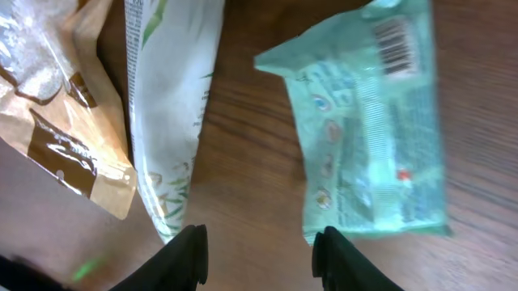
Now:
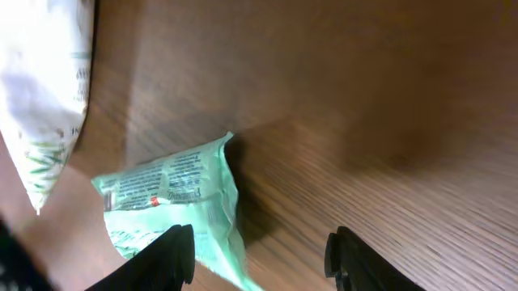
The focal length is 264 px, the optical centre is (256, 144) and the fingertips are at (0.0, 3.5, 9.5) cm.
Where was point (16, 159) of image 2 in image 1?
[153, 205]
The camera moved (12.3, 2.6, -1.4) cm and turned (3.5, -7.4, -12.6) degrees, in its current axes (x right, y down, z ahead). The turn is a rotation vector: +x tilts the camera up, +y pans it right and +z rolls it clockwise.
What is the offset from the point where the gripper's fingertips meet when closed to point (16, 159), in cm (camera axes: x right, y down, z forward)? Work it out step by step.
Same point in image 1: (153, 205)
Lens distortion: small
Corrected for the turn = (153, 205) rotated by (-3.5, 7.4, 12.6) degrees = (177, 199)
Shift in x = 177 − 16 = 161 px
Pixels from centre = 177 − 256 = -79 px
Depth = (focal length × move right − pixels from centre × move ahead) / shift = (264 × 12.3 − (-79) × (-1.4)) / 161 = (3247.2 − 110.6) / 161 = 3136.6 / 161 = 19.5 cm
Right of the camera ≈ -18.0 cm
Down from the camera ≈ 1.1 cm
From the fingertips = (right, down, depth) − fingertips = (-18.0, 1.1, 19.5) − (0.0, 3.5, 9.5) = (-18.0, -2.4, 10.0) cm
Would closing now pinch that exact spot? no
